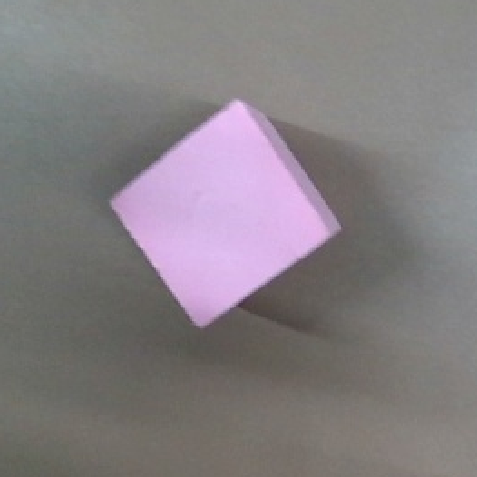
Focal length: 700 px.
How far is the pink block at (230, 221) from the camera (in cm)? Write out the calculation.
Physical size ~ 6.0 cm
Opposite edges: (176, 145), (271, 278)
Apparent size = sqrt((271 - 176)**2 + (278 - 145)**2) = 163 px
Depth = focal length * physical size / apparent size = 700 * 6.0 / 163 = 25.8 cm
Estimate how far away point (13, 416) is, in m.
0.35
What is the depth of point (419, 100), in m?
0.30
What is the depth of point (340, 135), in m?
0.31
